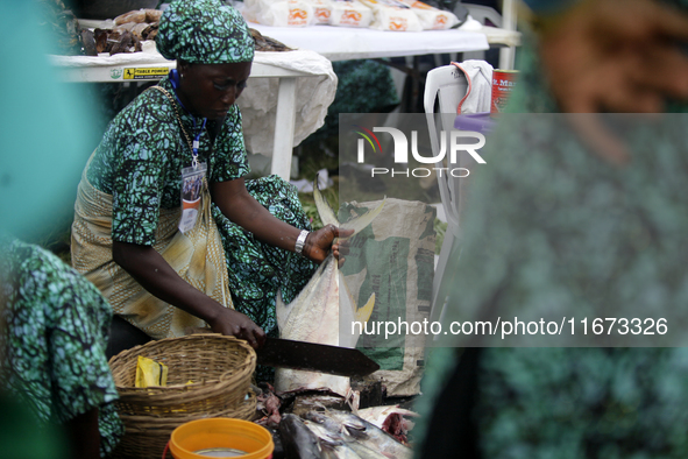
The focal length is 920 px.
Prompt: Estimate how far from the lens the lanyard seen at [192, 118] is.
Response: ~259 cm.

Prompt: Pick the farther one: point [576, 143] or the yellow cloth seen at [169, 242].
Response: The yellow cloth seen at [169, 242].

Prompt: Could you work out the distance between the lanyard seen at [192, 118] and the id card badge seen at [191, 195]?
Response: ~23 cm.

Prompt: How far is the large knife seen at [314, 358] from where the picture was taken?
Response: ~259 cm.

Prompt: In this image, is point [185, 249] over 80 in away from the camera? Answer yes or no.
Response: Yes.

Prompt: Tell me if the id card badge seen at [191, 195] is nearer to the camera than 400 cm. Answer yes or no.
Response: Yes.

